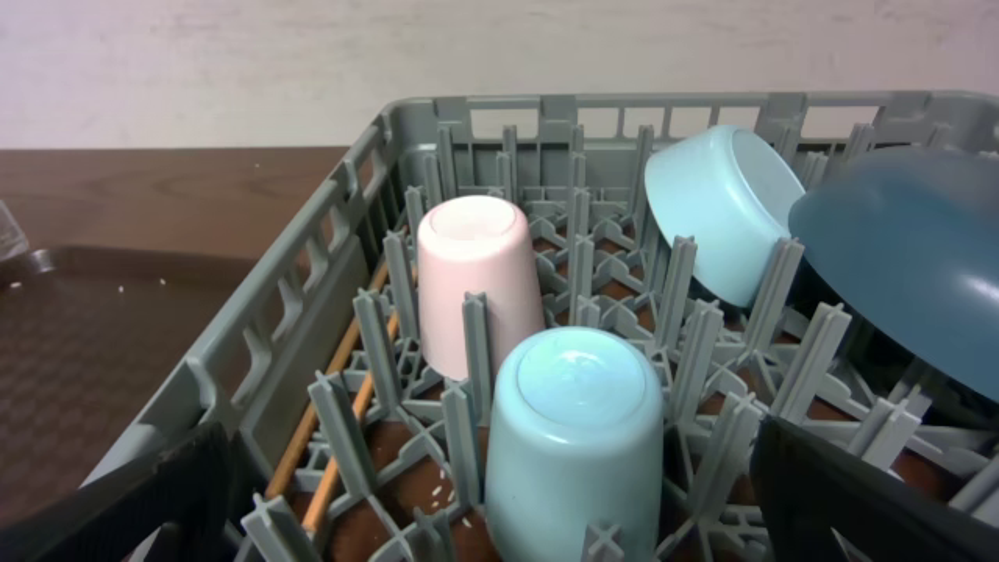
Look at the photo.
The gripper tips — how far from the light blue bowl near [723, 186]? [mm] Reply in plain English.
Right now, the light blue bowl near [723, 186] is 239 mm from the gripper tips.
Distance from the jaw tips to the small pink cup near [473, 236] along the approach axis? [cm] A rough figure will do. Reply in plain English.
The small pink cup near [473, 236] lies ahead of the gripper tips, along the gripper axis, by 16 cm.
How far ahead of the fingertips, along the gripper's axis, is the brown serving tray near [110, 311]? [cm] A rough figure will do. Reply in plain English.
Counting only the direction the gripper points, the brown serving tray near [110, 311] is ahead of the jaw tips by 26 cm.
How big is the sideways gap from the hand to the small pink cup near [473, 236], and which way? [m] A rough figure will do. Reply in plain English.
In the left-right direction, the small pink cup near [473, 236] is displaced from the claw by 0.01 m left.
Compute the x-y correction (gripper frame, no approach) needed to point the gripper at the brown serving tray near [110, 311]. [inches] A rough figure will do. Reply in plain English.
The in-plane displacement from the gripper axis to the brown serving tray near [110, 311] amounts to 12 in left and 4 in down.
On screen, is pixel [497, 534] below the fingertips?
Yes.
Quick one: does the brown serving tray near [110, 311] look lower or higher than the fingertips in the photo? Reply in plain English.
The brown serving tray near [110, 311] is higher in the photo.
